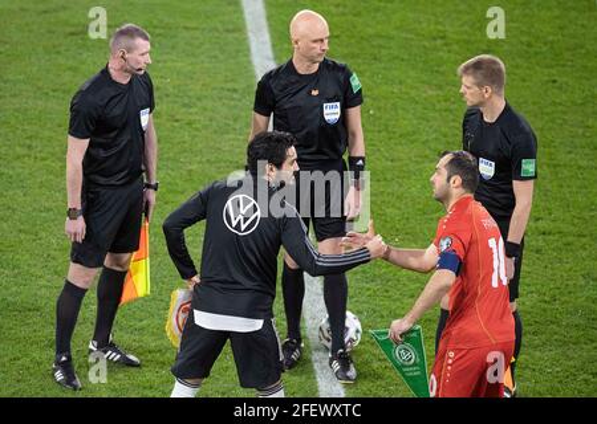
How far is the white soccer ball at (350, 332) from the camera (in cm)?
1670.3
